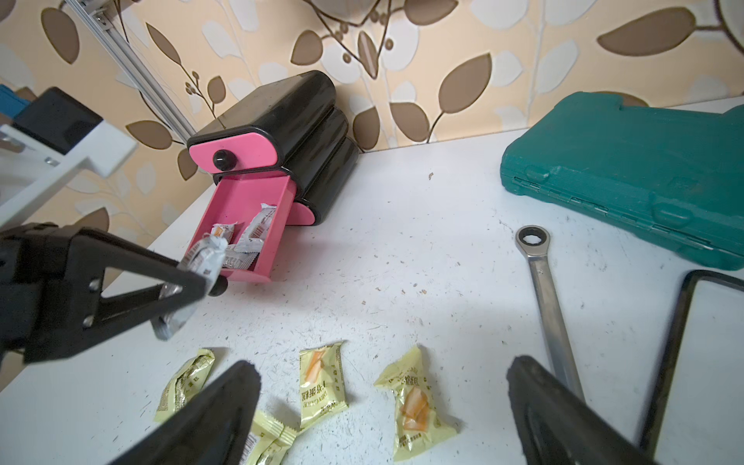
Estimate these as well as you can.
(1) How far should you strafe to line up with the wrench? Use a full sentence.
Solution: The side offset from the fingertips to the wrench works out to 18.1cm to the right.
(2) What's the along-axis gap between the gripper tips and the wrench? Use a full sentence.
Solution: Measured along the approach axis, the fingertips are short of the wrench by 19.7cm.
